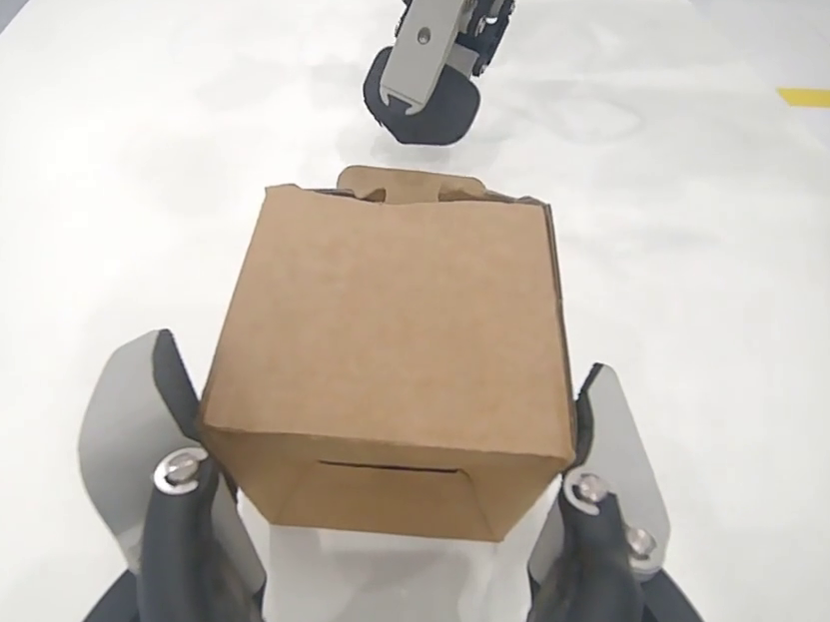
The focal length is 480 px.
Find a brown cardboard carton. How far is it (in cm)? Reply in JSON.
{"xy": [386, 347], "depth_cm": 10.3}
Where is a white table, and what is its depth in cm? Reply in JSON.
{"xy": [33, 229], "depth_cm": 24.1}
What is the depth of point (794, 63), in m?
1.51
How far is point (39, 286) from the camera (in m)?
0.22
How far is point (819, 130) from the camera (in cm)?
131.4
